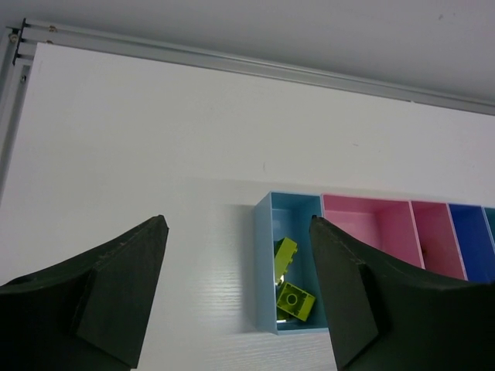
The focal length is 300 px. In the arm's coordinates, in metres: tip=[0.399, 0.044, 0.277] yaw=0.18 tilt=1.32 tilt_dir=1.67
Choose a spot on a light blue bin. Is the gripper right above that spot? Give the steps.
Light blue bin: pixel (282, 214)
Going straight down, the gripper lands at: (186, 286)
Gap right in the image ≈ 0.133 m
Gap up in the image ≈ 0.106 m
Image right, in the arm's axes = (cos(yaw), sin(yaw)) = (cos(0.18), sin(0.18)) = (0.984, 0.179)
Image up, in the arm's axes = (-sin(yaw), cos(yaw)) = (-0.179, 0.984)
Move = gap right * image right + gap up * image up = 0.133 * (0.984, 0.179) + 0.106 * (-0.179, 0.984) = (0.112, 0.128) m
New position = tip + move = (0.399, 0.044) + (0.112, 0.128) = (0.511, 0.172) m
Distance to move = sqrt(0.112^2 + 0.128^2) = 0.170 m
Lined up (within 0.02 m)? 0.170 >= 0.02, so no
